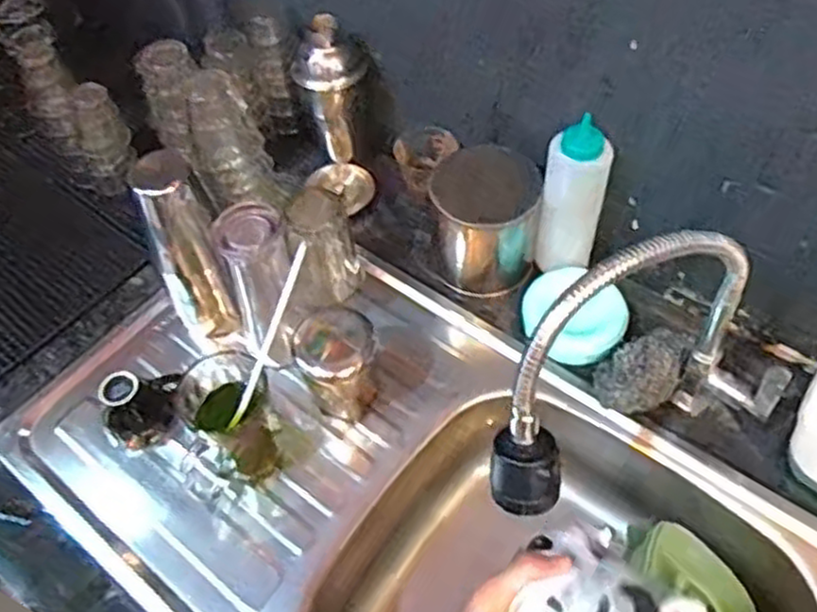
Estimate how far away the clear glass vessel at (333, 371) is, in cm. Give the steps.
Opposite edges: (339, 306), (340, 421)
Real size ~ 10.8 cm
Apparent size = sqrt((340 - 339)**2 + (421 - 306)**2) = 115 px
Focal length ~ 730 px
Distance = focal length * real size / apparent size = 730 * 10.8 / 115 = 68.6 cm
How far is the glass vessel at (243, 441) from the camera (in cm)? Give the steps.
Opposite edges: (229, 349), (229, 480)
Real size ~ 11.8 cm
Apparent size = 480 - 349 = 131 px
Distance = focal length * real size / apparent size = 730 * 11.8 / 131 = 65.8 cm
